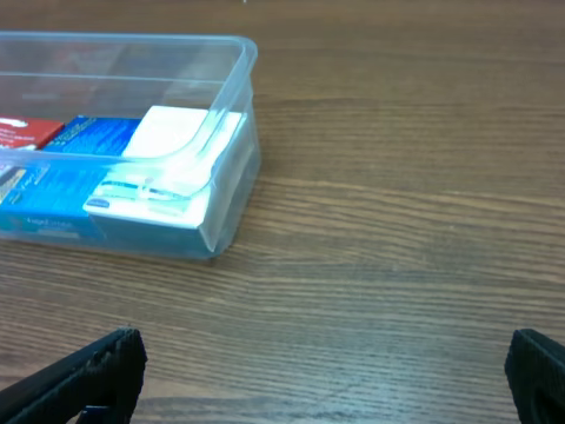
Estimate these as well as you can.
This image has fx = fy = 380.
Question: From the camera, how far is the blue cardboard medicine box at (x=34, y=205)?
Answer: 251 millimeters.

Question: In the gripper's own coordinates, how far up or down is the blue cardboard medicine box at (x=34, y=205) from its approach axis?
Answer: 30 millimeters down.

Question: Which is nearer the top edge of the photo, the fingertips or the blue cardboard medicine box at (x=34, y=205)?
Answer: The blue cardboard medicine box at (x=34, y=205).

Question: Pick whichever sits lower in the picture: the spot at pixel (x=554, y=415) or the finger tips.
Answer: The spot at pixel (x=554, y=415).

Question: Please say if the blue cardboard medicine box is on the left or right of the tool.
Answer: Left.

